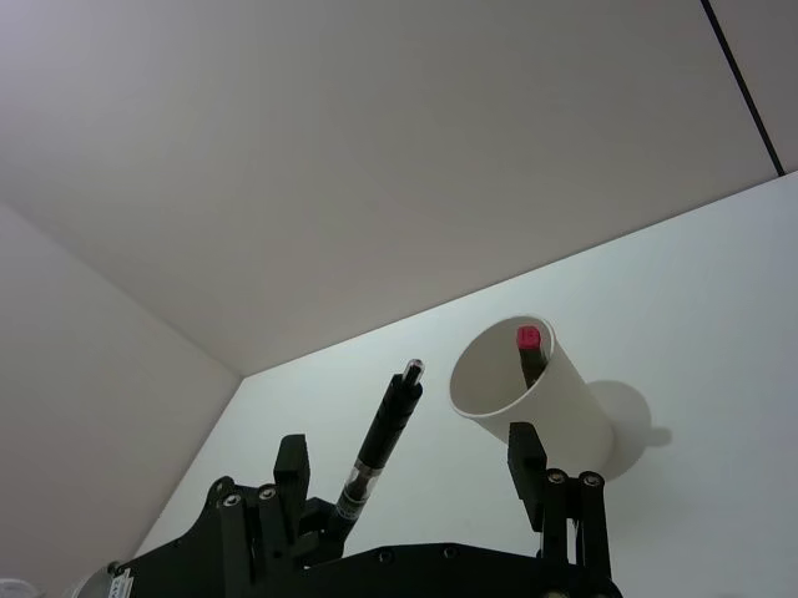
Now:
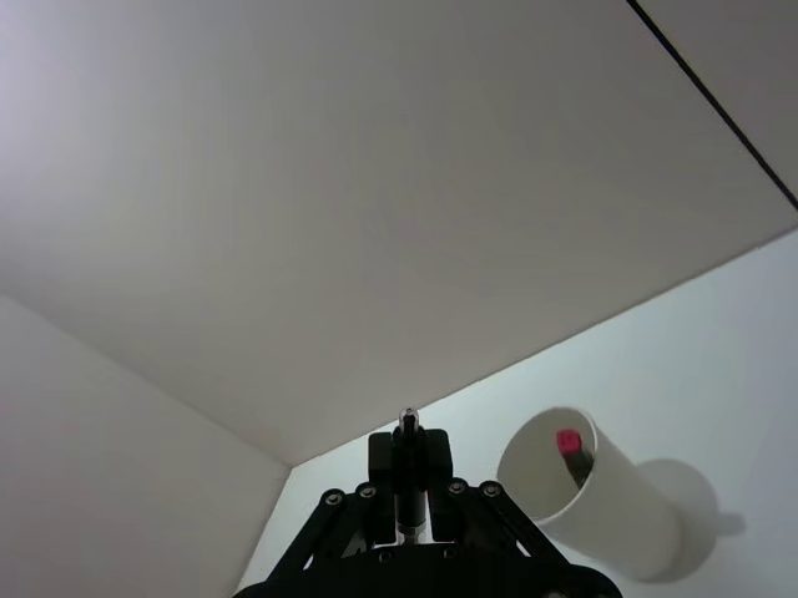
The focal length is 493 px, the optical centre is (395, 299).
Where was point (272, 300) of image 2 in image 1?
[242, 198]
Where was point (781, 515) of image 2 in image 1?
[705, 430]
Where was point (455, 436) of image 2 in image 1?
[412, 354]
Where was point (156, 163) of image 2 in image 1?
[128, 25]
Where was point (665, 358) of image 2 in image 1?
[624, 292]
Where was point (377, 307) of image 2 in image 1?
[350, 217]
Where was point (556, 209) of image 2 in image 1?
[544, 132]
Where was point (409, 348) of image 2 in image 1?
[377, 264]
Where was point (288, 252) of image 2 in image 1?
[264, 146]
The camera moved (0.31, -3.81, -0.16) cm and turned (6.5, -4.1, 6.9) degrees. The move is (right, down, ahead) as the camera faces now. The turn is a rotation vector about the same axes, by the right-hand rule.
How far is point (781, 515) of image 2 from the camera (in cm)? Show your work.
In image 1: (705, 430)
Lens distortion: small
Without the rotation = (705, 430) rotated by (-6.5, 4.1, -6.9) degrees = (787, 456)
Parallax in y = 456 − 515 = -59 px
Pixels from centre = 456 − 299 = 157 px
Depth = (focal length × move down − pixels from centre × move ahead) / parallax = (493 × (-3.81) − 157 × (-0.16)) / (-59) = (-1878.33 − (-25.12)) / (-59) = -1853.21 / (-59) = 31.4 cm
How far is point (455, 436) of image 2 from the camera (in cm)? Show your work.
In image 1: (412, 354)
Lens distortion: small
Without the rotation = (412, 354) rotated by (-6.5, 4.1, -6.9) degrees = (458, 407)
Parallax in y = 407 − 436 = -29 px
Pixels from centre = 407 − 299 = 108 px
Depth = (focal length × move down − pixels from centre × move ahead) / parallax = (493 × (-3.81) − 108 × (-0.16)) / (-29) = (-1878.33 − (-17.28)) / (-29) = -1861.05 / (-29) = 64.2 cm
